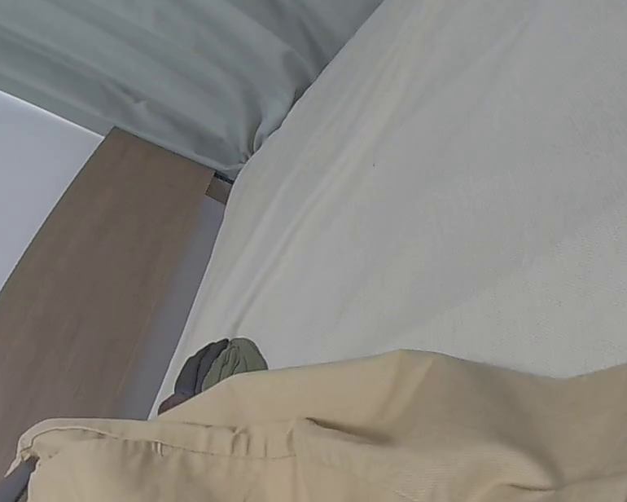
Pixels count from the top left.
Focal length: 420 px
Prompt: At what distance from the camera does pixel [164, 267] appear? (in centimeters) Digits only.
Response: 118.7

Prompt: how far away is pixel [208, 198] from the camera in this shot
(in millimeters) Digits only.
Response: 1442

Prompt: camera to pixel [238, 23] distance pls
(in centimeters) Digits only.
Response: 108.0

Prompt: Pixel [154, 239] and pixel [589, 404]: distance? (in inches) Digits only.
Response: 48.4

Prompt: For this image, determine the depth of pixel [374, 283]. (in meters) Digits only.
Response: 0.385

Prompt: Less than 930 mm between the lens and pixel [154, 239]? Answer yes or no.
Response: no

